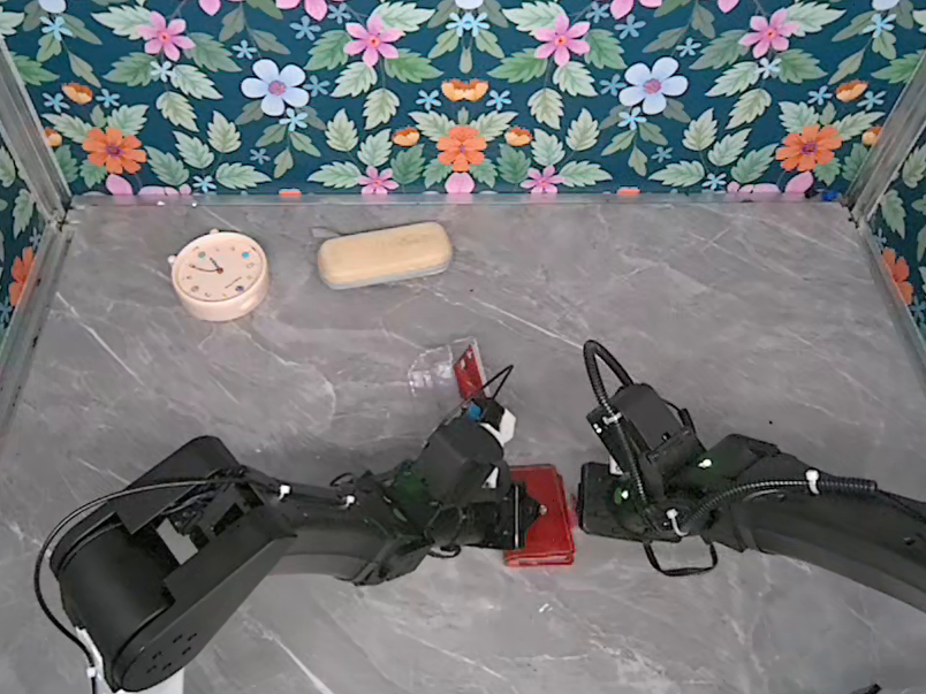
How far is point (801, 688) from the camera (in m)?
0.82
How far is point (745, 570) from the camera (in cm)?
89.5
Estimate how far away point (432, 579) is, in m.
0.89
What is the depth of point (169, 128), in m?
1.17
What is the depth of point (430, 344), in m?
1.05
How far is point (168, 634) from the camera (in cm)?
48.1
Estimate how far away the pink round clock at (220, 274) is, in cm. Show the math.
Edge pixels: (168, 274), (271, 274)
Real span ~ 13.8 cm
Apparent span = 271 - 168 = 103 px
Focal length ~ 840 px
Distance from the camera = focal length * real span / apparent span = 840 * 13.8 / 103 = 112.5 cm
